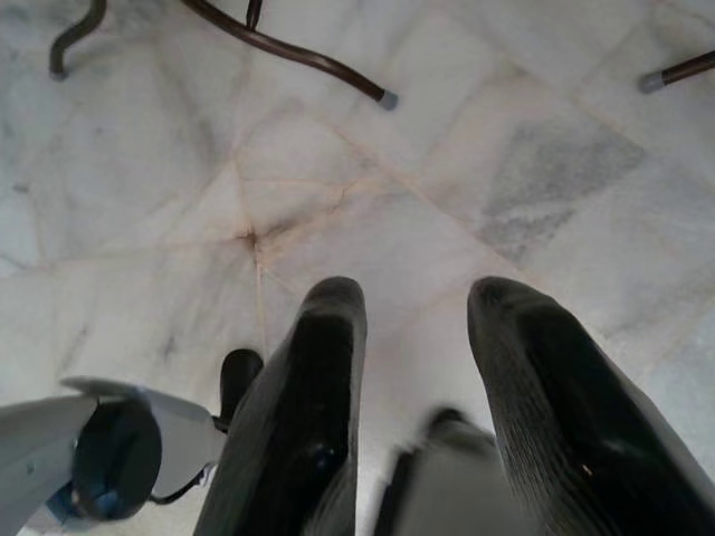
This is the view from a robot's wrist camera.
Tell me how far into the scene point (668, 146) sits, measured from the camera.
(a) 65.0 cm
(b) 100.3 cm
(a)

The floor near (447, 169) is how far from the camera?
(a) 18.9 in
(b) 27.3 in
(b)

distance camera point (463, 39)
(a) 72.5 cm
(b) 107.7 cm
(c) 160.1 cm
(a)

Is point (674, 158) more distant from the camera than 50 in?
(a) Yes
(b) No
(b)

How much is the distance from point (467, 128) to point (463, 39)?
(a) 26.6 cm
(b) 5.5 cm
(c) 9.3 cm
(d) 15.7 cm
(d)

